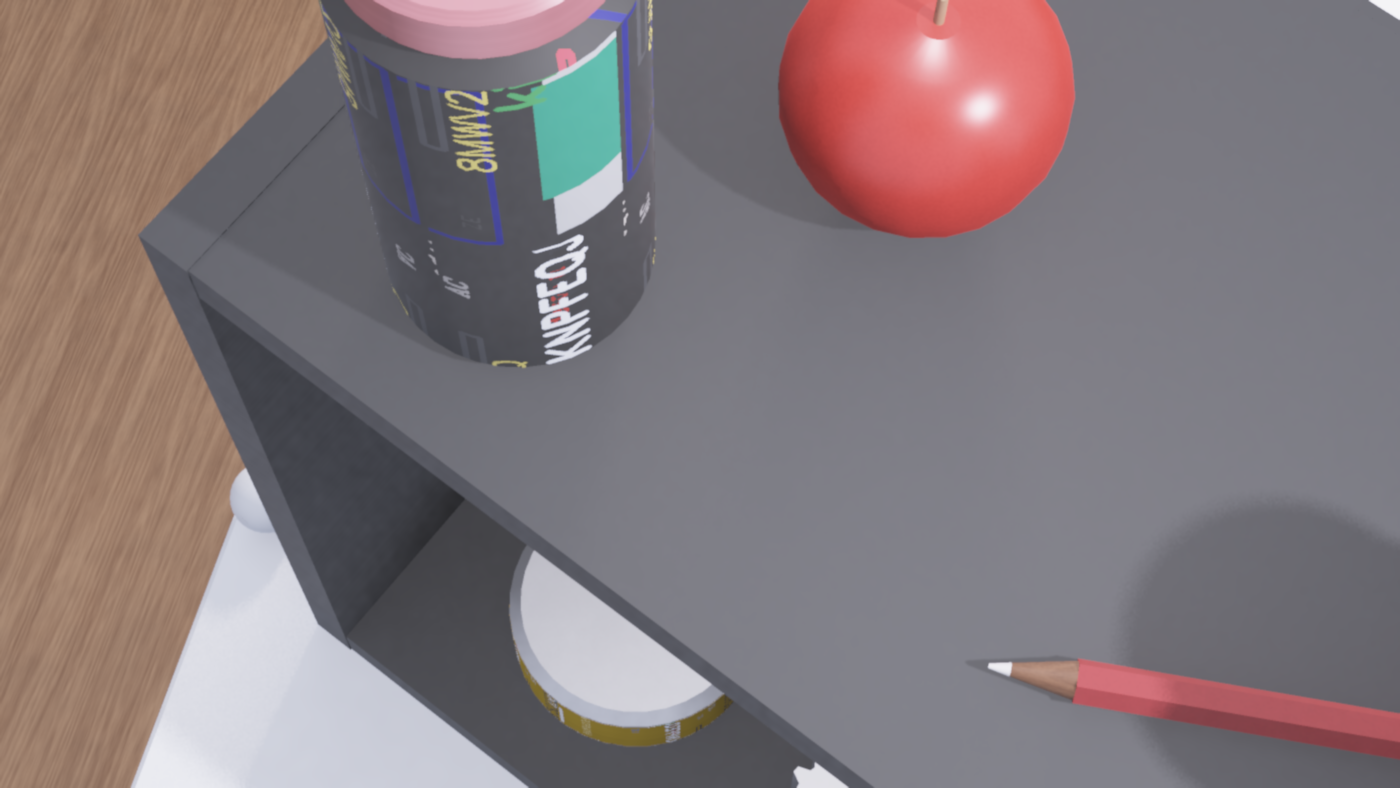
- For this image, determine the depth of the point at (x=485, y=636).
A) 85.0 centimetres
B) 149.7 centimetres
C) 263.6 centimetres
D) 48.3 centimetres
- A)
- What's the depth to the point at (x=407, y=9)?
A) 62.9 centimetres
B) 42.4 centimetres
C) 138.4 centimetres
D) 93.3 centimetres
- B)
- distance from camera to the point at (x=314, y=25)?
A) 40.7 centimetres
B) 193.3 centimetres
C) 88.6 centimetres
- B)
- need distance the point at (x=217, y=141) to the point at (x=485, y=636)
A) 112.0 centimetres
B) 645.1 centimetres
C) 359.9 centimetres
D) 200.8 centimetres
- A)
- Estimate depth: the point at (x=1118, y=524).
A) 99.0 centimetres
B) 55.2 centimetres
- B)
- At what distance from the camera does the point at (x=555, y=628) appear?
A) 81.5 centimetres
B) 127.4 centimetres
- A)
